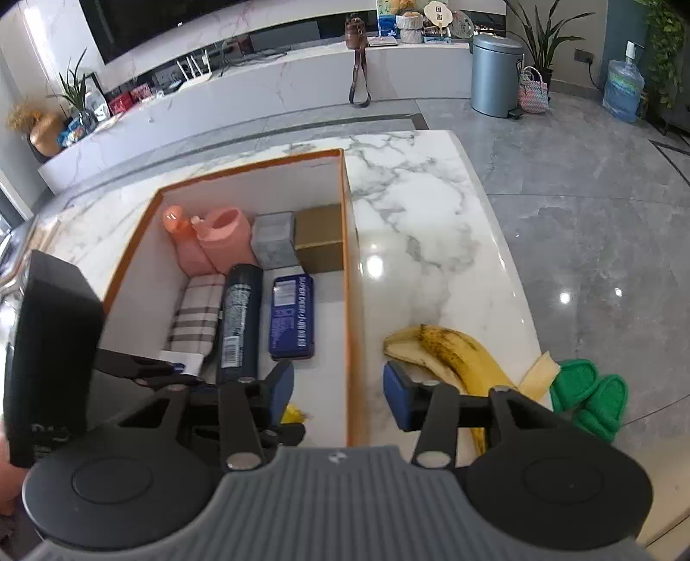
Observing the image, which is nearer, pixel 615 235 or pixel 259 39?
pixel 615 235

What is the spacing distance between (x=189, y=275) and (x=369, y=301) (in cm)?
21.9

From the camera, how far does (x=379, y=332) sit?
306 mm

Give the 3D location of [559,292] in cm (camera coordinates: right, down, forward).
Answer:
(60.1, 0.4, 73.9)

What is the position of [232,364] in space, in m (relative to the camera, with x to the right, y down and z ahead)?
(-0.096, 0.065, 0.272)

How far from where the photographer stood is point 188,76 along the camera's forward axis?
146.6 centimetres

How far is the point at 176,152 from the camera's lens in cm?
157.0

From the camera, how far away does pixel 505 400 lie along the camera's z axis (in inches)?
3.08

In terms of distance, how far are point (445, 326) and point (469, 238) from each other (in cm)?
12.3

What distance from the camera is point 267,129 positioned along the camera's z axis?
1.494 m

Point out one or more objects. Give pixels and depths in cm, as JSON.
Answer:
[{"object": "banana", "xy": [457, 358], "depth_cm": 26.5}]

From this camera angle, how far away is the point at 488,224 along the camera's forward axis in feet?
1.195

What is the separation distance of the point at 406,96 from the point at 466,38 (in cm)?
51.7

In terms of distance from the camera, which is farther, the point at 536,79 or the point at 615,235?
the point at 536,79

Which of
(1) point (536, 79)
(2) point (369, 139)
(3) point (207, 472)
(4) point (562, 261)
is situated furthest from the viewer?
(1) point (536, 79)

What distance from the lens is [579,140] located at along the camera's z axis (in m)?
1.148

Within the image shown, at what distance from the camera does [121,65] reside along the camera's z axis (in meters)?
1.349

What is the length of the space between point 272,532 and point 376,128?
1510mm
